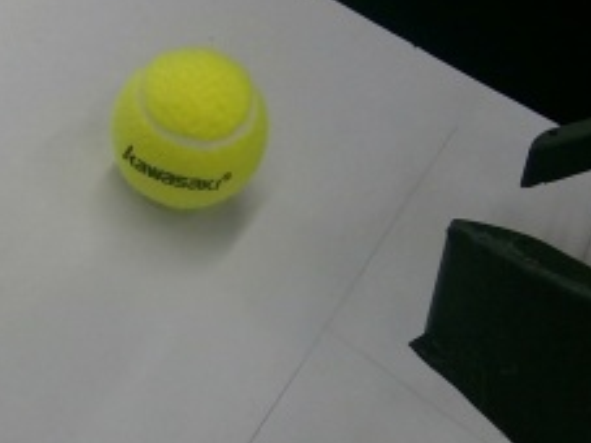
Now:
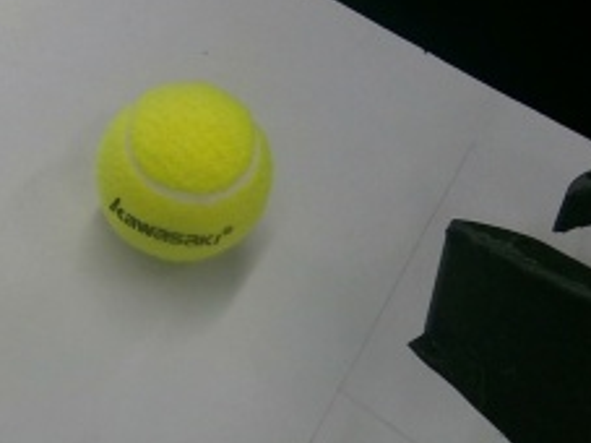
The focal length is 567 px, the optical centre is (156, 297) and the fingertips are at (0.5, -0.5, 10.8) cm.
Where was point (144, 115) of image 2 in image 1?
[155, 72]
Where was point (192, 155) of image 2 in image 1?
[197, 105]
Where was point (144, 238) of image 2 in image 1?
[153, 182]
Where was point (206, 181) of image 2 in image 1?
[209, 128]
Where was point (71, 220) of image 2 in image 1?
[86, 175]
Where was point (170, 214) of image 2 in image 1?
[176, 158]
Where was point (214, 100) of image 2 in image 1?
[217, 60]
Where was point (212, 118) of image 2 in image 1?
[215, 75]
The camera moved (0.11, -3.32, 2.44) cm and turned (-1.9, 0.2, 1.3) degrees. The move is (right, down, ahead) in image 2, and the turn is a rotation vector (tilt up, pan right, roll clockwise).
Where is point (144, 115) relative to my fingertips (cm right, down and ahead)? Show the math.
Match in image 1: (155, 72)
Lens distortion: small
Without the rotation = (155, 72) rotated by (1.9, -0.2, -1.3) degrees = (148, 50)
Disparity in y = 50 - 115 = -65 px
Pixels from centre = 50 - 297 = -247 px
Depth = (focal length * move down - pixels from centre * move ahead) / disparity = (567 * (-3.32) - (-247) * 2.44) / (-65) = (-1882.44 - (-602.68)) / (-65) = -1279.76 / (-65) = 19.7 cm
Right of the camera = (x - centre x) * depth / focal length = (144 - 156) * 19.7 / 567 = -0.4 cm
Down from the camera = (y - centre y) * depth / focal length = (115 - 297) * 19.7 / 567 = -6.3 cm
From the fingertips = (right, down, depth) - fingertips = (-0.4, -6.3, 19.7) - (0.5, -0.5, 10.8) = (-0.9, -5.8, 8.9) cm
Is that point where the fingertips would close? no
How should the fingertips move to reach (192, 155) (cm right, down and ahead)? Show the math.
Match in image 1: (197, 105)
Lens distortion: small
Without the rotation = (197, 105) rotated by (1.9, -0.2, -1.3) degrees = (191, 83)
Disparity in y = 83 - 155 = -72 px
Pixels from centre = 83 - 297 = -214 px
Depth = (focal length * move down - pixels from centre * move ahead) / disparity = (567 * (-3.32) - (-214) * 2.44) / (-72) = (-1882.44 - (-522.16)) / (-72) = -1360.28 / (-72) = 18.9 cm
Right of the camera = (x - centre x) * depth / focal length = (192 - 156) * 18.9 / 567 = 1.2 cm
Down from the camera = (y - centre y) * depth / focal length = (155 - 297) * 18.9 / 567 = -4.7 cm
From the fingertips = (right, down, depth) - fingertips = (1.2, -4.7, 18.9) - (0.5, -0.5, 10.8) = (0.7, -4.2, 8.1) cm
Is that point where the fingertips would close? no
